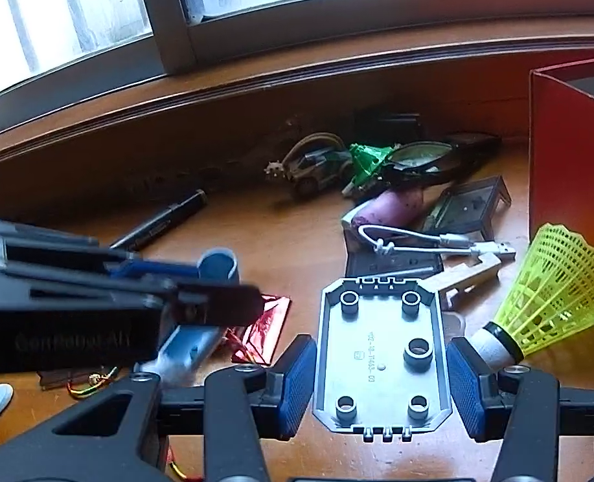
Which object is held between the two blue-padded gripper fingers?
A grey plastic cover

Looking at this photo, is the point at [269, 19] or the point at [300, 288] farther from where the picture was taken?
My answer is the point at [269, 19].

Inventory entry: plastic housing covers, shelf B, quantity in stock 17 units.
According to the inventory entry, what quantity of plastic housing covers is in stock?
17 units

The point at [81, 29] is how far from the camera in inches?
Estimated at 25.0 in.

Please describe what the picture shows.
The picture shows a robotic gripper holding a grey plastic part above a cluttered wooden surface by a window, with a shuttlecock, a white cable, a red box and various other small items nearby.

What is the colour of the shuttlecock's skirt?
The skirt of the shuttlecock is bright yellow-green.

